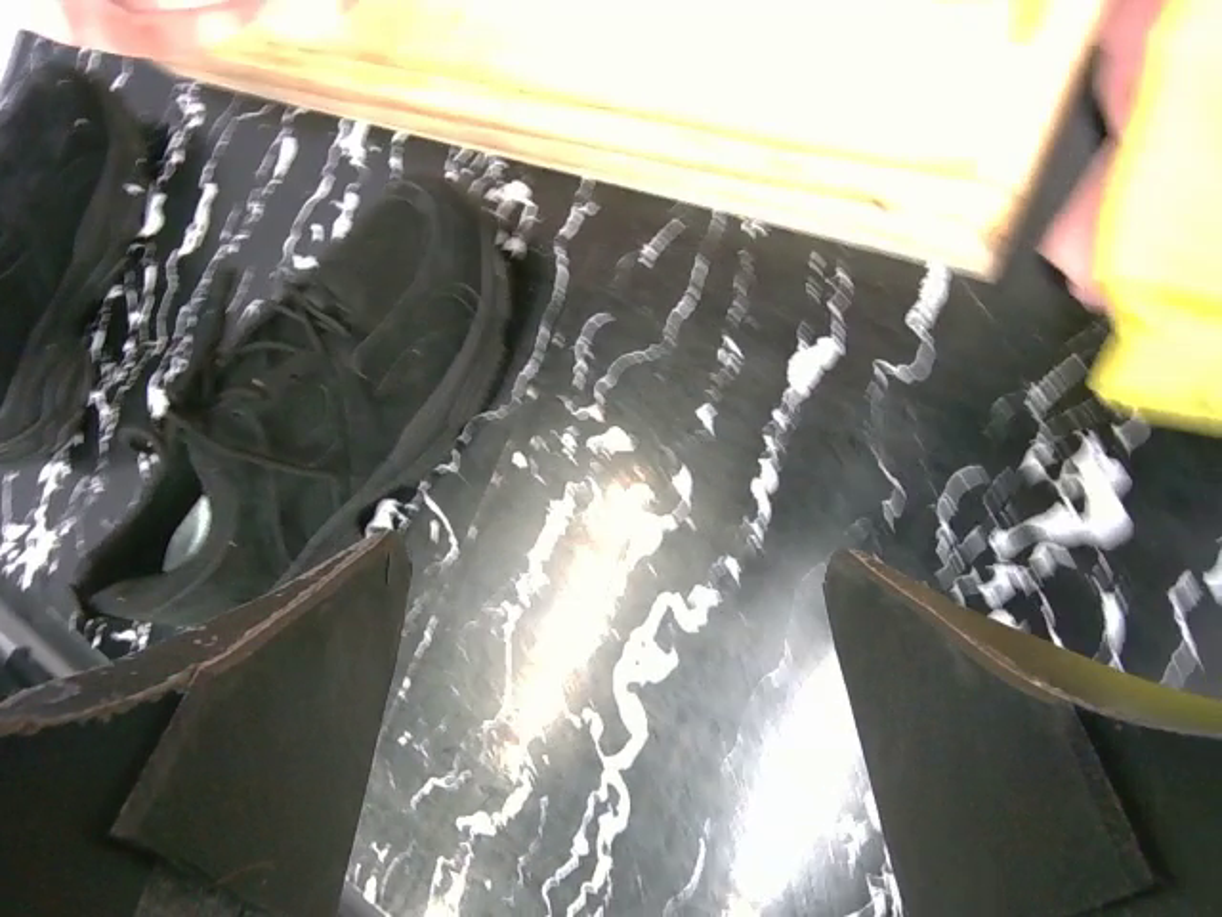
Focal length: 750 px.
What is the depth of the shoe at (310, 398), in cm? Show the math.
Real span ≈ 27.2 cm
Edges: (84, 613), (494, 224)
Span in the image = √((494 − 84)² + (613 − 224)²) = 565 px
Depth = focal length × real span / span in the image = 750 × 27.2 / 565 = 36.1 cm
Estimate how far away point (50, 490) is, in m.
0.548
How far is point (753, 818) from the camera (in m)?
0.334
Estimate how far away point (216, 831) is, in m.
0.081
